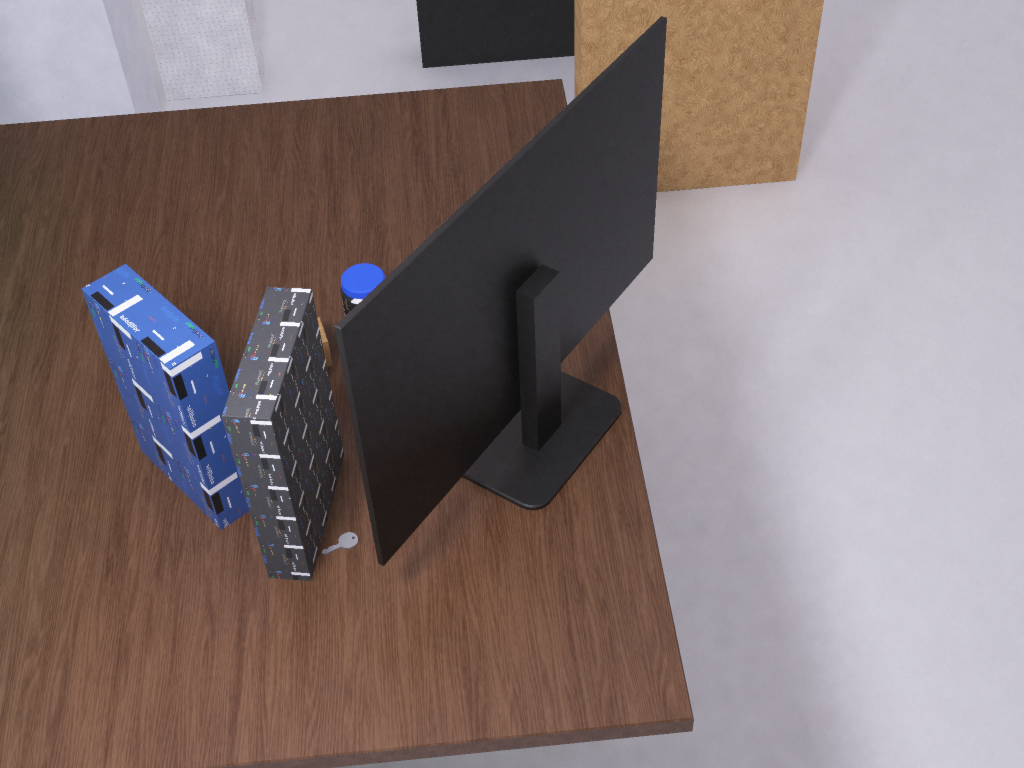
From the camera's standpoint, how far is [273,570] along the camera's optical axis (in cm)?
158.4

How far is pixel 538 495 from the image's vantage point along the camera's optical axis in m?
1.657

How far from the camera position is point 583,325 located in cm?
173.7

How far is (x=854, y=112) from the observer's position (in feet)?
10.992

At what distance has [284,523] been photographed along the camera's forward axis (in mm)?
1510

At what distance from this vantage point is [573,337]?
1724 mm

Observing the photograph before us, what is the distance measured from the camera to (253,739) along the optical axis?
145.3cm

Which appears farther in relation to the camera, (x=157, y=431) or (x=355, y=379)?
(x=157, y=431)

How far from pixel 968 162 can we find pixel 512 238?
2093mm

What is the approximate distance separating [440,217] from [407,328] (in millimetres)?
733

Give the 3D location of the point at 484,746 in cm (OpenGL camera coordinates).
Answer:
(-3.0, -39.8, -145.4)

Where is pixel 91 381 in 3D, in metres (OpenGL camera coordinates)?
(-0.582, 0.003, -1.832)

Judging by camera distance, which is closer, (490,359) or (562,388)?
(490,359)

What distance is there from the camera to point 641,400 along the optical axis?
270.9 centimetres

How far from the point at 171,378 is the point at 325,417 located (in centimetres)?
22.4

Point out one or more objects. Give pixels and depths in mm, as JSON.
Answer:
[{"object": "key", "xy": [343, 543], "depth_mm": 1625}, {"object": "monitor", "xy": [508, 312], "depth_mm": 1527}]

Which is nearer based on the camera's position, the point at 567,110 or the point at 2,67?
the point at 567,110

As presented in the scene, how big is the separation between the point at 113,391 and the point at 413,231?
51.0 centimetres
